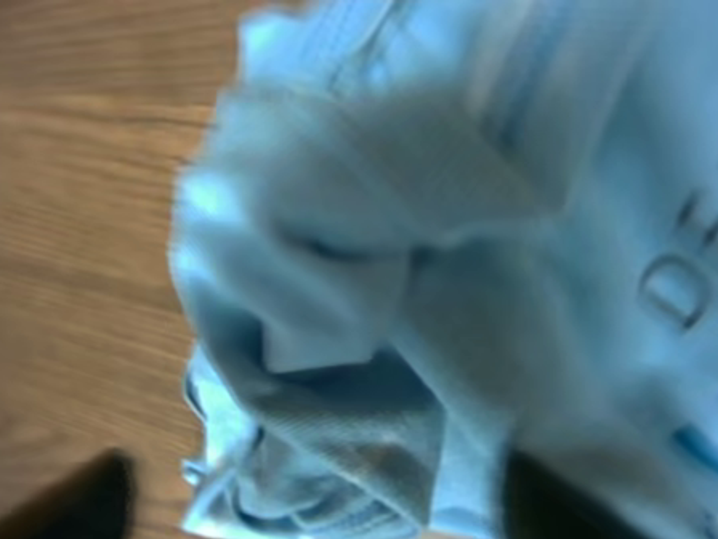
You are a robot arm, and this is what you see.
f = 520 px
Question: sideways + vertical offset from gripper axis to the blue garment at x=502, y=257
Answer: 48 mm right, 22 mm up

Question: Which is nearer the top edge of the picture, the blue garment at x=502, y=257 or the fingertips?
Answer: the blue garment at x=502, y=257

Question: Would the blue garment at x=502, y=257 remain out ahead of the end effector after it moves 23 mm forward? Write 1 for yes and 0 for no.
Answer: 1

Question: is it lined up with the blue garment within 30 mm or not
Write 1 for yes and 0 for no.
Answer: 0

